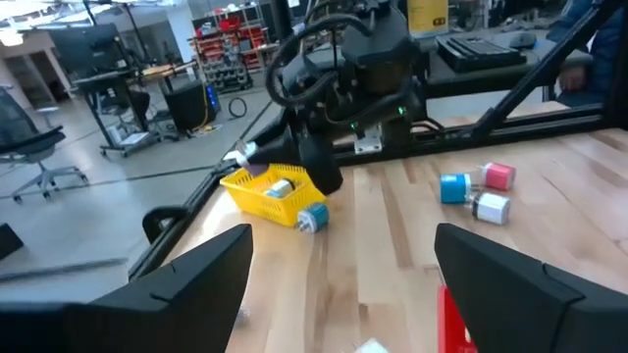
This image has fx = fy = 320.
Sweeping the blue-and-white plug adapter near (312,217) farther from the yellow sign: fingers go on which side of the blue-and-white plug adapter, left or right, in the camera view?
right
When pixel columns are numbered from the left, which object has the smaller column index, the blue-and-white plug adapter or the yellow sign?
the blue-and-white plug adapter
